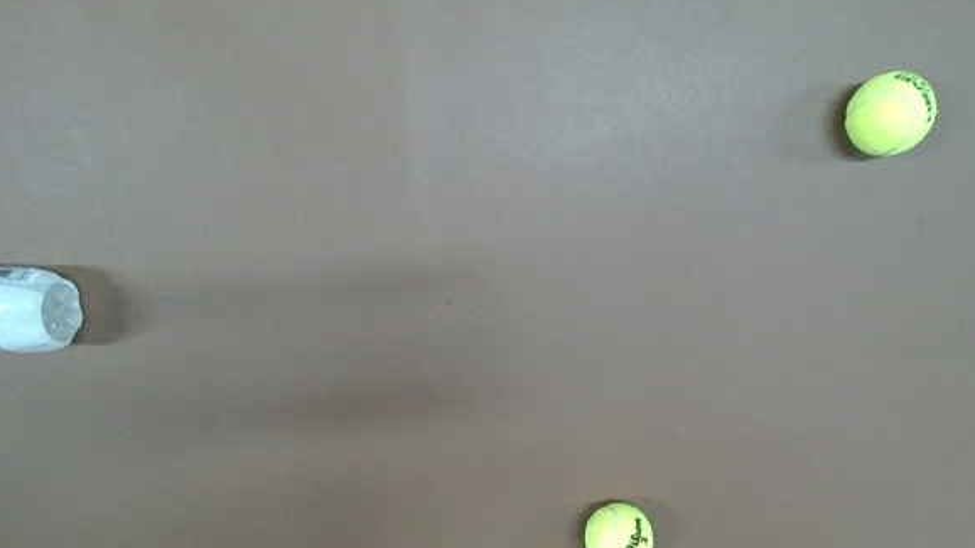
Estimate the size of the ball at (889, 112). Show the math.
True size ≈ 6.6 cm
Edges: (862, 85), (918, 141)
Apparent size = √((918 - 862)² + (141 - 85)²) = 79 px
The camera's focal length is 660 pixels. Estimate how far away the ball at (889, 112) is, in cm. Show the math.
Depth = focal length · true size / apparent size = 660 · 6.6 / 79 = 55.1 cm
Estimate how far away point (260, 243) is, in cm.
60.8
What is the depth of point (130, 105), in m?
0.572
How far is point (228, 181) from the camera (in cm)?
59.2
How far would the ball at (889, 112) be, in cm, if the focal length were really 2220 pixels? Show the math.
Depth = focal length · true size / apparent size = 2220 · 6.6 / 79 = 185.5 cm
